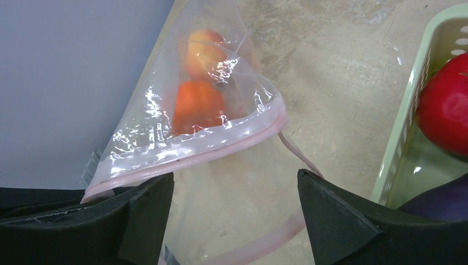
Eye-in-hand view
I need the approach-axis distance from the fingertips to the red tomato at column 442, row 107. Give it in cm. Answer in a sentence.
I'd say 4.7 centimetres.
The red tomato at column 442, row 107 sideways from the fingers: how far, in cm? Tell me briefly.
Best guess: 14.7 centimetres right.
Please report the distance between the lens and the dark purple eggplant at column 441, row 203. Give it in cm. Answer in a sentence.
It's 16.5 centimetres away.
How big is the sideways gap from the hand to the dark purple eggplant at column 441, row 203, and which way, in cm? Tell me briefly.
From here, 14.3 centimetres right.
